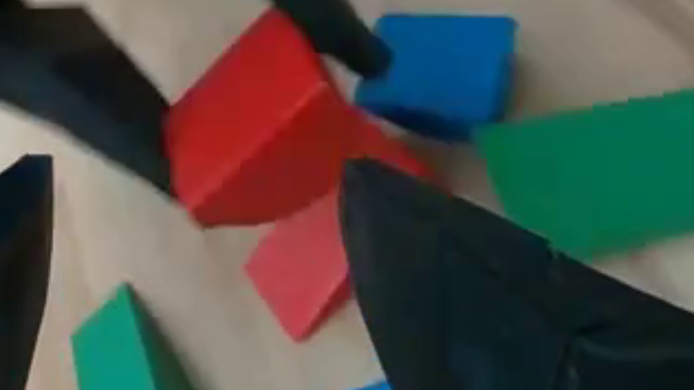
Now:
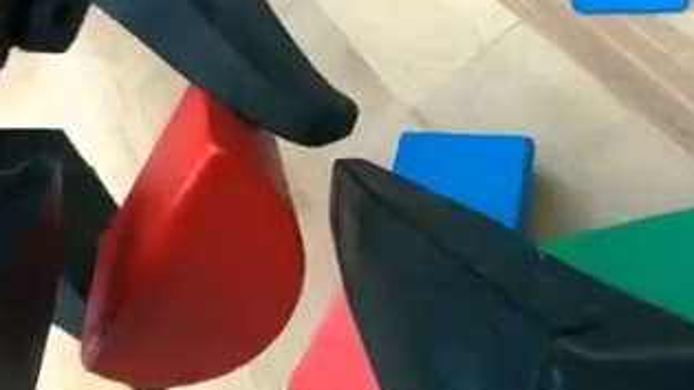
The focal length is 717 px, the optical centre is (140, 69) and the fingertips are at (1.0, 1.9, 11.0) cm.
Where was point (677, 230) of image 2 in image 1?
[654, 114]
